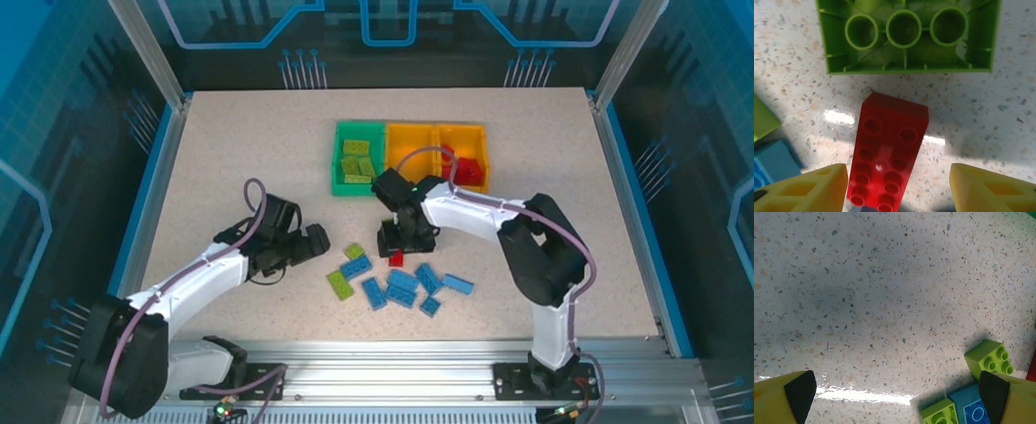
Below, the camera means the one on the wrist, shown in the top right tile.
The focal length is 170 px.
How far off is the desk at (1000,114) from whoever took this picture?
I'd estimate 9.0 centimeters.
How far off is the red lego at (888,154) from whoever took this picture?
I'd estimate 8.5 centimeters.
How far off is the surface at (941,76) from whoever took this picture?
I'd estimate 8.8 centimeters.
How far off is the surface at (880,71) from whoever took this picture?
I'd estimate 6.8 centimeters.
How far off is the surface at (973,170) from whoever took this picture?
I'd estimate 8.0 centimeters.
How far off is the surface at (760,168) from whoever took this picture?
I'd estimate 9.7 centimeters.
